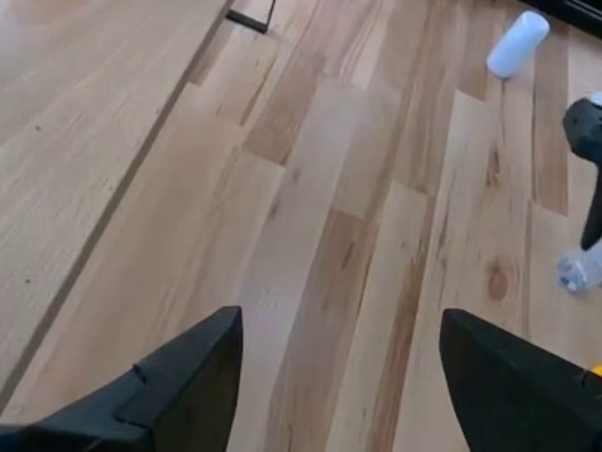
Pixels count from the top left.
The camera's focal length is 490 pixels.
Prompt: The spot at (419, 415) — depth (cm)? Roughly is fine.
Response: 33

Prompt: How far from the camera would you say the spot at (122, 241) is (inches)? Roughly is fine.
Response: 13

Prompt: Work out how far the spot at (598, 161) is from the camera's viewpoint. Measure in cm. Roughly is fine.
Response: 32

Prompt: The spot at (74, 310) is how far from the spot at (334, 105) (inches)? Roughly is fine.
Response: 11

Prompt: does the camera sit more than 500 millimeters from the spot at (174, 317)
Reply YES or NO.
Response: NO.

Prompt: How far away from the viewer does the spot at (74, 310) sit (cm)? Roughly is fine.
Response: 31

